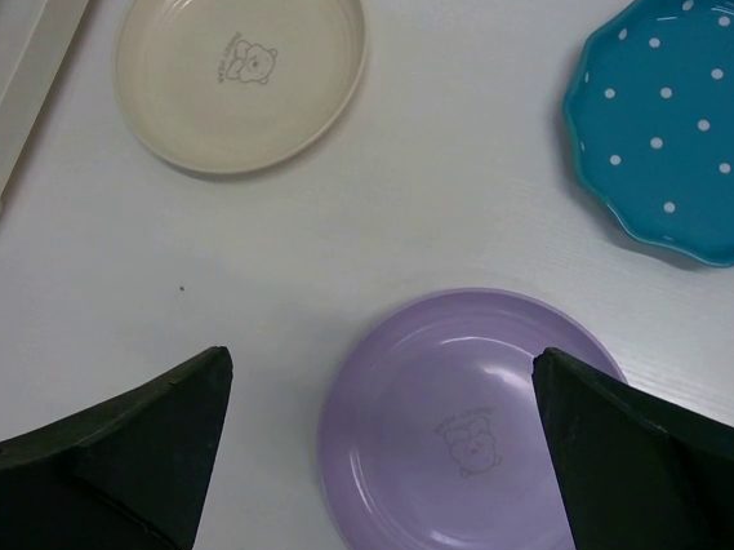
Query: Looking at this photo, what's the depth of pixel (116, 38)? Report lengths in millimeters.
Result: 410 millimeters
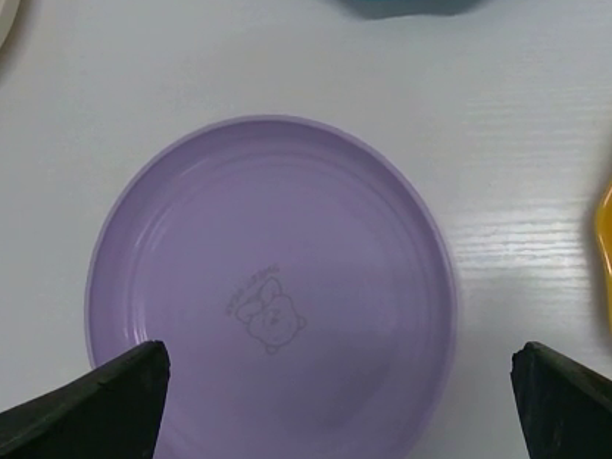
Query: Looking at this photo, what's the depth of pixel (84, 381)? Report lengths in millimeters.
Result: 116 millimeters
